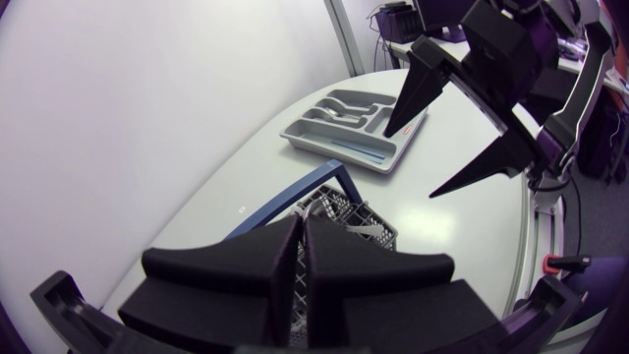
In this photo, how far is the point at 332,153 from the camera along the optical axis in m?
0.557

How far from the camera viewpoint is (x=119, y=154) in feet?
1.672

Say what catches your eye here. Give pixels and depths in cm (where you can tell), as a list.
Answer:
- organizer (307, 138)
- basket (355, 212): 27.9 cm

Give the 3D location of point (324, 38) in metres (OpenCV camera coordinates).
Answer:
(0.109, -0.670, 1.098)

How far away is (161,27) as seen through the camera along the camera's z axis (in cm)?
52.1

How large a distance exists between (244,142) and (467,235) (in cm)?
79.7

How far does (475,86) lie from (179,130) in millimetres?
768

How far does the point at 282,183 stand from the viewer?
582 millimetres

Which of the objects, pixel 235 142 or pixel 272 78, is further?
pixel 272 78

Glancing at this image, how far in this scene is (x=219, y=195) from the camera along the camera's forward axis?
0.649m

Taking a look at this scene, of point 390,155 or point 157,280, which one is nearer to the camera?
point 157,280

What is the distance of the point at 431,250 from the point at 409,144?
0.927ft

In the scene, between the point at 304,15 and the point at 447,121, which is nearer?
the point at 447,121

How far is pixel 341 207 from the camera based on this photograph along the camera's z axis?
29.9cm

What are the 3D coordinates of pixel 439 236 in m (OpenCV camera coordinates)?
(0.231, 0.131, 0.316)

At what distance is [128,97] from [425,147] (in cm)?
84.5

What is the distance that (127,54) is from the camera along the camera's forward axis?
18.20 inches

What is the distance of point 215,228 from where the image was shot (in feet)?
1.789
